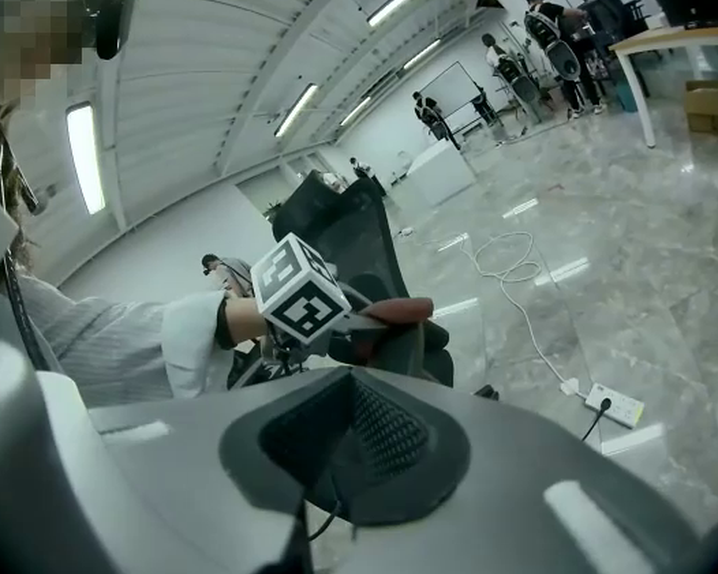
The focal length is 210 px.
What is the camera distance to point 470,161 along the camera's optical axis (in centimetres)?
295.1

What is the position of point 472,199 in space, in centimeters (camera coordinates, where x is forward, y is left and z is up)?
(199.8, -127.2, 94.3)

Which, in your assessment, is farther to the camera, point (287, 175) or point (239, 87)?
point (287, 175)

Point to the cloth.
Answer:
(401,351)

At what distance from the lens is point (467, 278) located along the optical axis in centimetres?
130.4

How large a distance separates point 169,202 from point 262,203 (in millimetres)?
1856

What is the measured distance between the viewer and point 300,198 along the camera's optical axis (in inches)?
25.54

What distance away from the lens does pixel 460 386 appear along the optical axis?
84.9 centimetres

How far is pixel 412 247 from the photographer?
2234mm

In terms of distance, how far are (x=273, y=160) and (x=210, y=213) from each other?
2290 mm

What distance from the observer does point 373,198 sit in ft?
1.830

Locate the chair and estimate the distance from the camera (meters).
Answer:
(355, 242), 0.628 meters

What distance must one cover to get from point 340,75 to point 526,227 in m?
4.281

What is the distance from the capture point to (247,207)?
3.553m

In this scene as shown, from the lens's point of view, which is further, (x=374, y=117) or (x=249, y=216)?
(x=374, y=117)

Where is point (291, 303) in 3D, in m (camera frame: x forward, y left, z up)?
(0.177, 0.059, -0.015)

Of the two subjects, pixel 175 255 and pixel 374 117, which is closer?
pixel 175 255

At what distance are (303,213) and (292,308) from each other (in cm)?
58.2

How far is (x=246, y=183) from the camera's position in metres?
3.711
